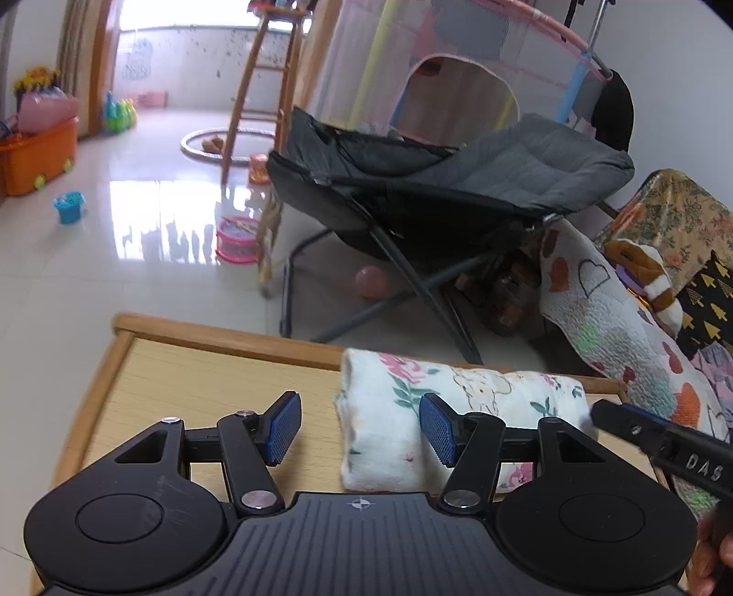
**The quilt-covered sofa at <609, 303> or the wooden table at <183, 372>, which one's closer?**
wooden table

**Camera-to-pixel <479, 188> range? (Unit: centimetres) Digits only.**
86.4

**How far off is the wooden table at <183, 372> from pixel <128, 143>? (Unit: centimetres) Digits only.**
245.1

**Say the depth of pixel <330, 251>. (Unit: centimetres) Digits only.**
123.0

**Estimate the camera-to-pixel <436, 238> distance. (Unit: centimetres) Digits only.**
62.9

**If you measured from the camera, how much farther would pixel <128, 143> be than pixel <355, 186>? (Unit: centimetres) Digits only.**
118.7

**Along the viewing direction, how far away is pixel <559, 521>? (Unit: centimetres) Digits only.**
4.7

